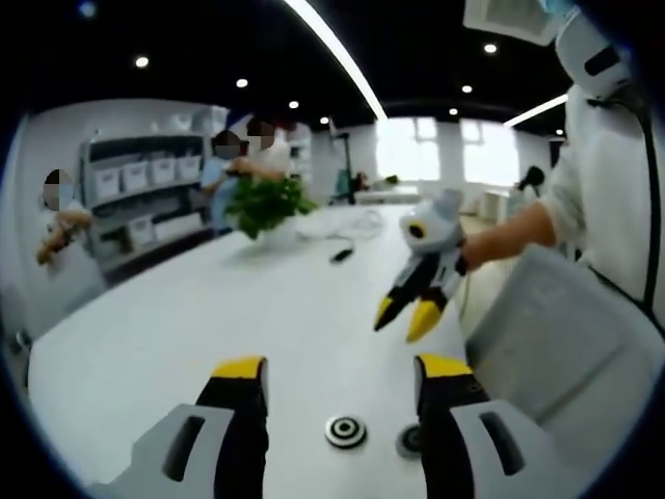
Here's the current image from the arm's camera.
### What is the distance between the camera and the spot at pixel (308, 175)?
Approx. 4.63 m.

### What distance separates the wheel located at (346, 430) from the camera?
Approx. 0.18 m.

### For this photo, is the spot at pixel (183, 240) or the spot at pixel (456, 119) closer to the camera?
The spot at pixel (183, 240).

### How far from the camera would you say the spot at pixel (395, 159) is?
Approx. 4.67 m.

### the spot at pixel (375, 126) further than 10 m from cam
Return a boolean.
False

